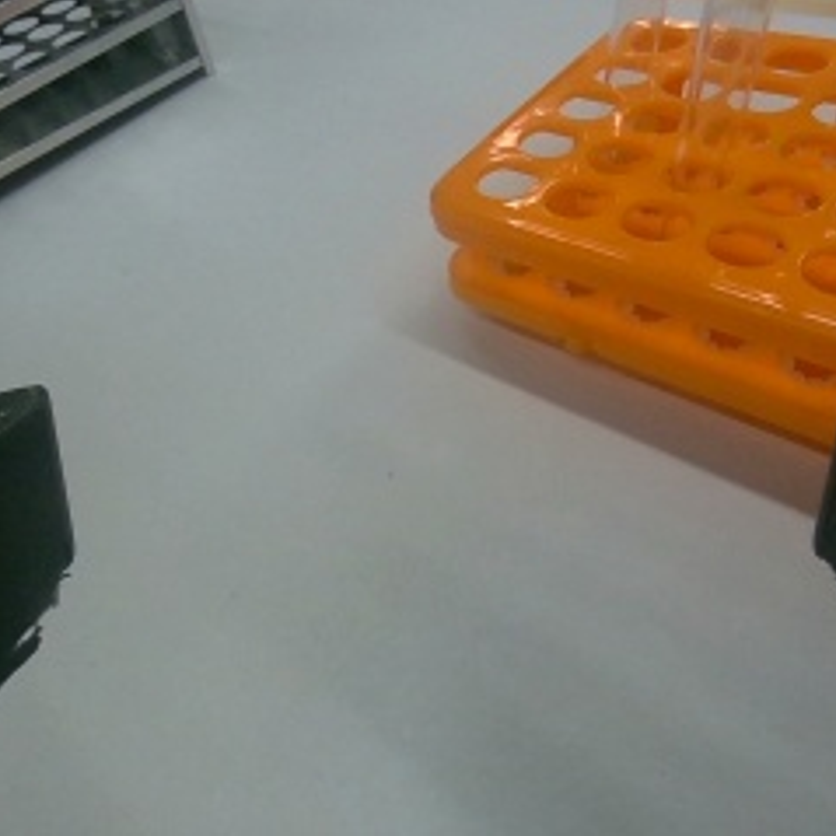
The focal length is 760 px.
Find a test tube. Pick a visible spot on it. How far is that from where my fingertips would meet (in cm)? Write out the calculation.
Where the fingertips would meet: at (446, 474), depth ~ 11.2 cm
Test tube: at (701, 166), depth ~ 20.3 cm
Ahead = object depth - fingertip depth = 20.3 - 11.2 = 9.1 cm
Right of the fingertips ~ 7.6 cm
Down from the fingertips ~ -7.6 cm
Straight-line distance = sqrt(ahead**2 + right**2 + down**2) = sqrt(9.1**2 + 7.6**2 + (-7.6)**2) = 14.1 cm
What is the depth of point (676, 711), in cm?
15.8
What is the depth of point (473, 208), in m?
0.211
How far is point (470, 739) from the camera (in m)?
0.162
